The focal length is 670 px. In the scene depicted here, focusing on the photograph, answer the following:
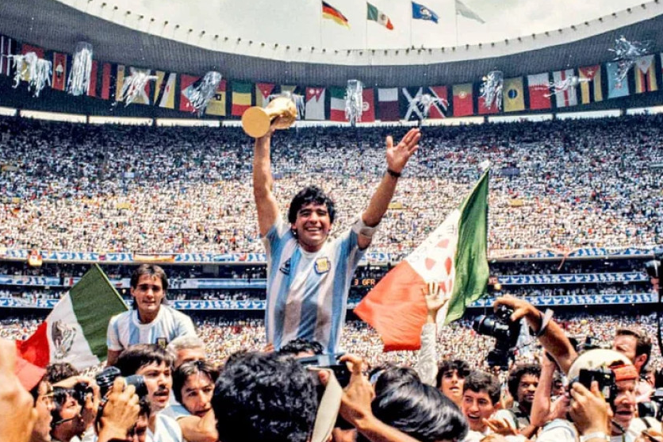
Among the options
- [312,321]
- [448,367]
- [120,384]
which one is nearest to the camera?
[120,384]

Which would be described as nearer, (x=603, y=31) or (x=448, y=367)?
(x=448, y=367)

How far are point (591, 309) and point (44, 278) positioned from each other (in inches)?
1018

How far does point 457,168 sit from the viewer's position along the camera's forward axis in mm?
36648

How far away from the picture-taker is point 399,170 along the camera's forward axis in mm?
3847

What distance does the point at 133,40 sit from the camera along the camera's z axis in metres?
31.3

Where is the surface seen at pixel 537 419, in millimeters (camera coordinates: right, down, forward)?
(1325, 1278, 4304)

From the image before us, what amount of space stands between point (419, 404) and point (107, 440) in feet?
3.73

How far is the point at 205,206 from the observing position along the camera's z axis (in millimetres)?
34722

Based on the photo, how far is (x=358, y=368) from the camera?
2.35 m

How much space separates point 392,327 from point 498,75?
31953 millimetres

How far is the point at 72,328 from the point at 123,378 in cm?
490

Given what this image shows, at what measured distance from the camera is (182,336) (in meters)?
4.62

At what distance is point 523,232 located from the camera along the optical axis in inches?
1274

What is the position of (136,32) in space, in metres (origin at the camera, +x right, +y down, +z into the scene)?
(-8.79, -8.46, 30.52)

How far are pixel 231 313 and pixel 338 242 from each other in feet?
95.9

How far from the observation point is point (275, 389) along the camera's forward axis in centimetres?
199

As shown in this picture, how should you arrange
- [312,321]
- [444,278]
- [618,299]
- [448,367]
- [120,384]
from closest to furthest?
[120,384], [312,321], [448,367], [444,278], [618,299]

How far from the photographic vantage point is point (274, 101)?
3797mm

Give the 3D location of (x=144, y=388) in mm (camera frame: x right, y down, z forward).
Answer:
(-893, 800, 3172)

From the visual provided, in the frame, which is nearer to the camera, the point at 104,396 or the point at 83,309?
the point at 104,396

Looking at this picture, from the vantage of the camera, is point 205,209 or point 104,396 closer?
point 104,396

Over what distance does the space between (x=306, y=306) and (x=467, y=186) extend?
32637 millimetres
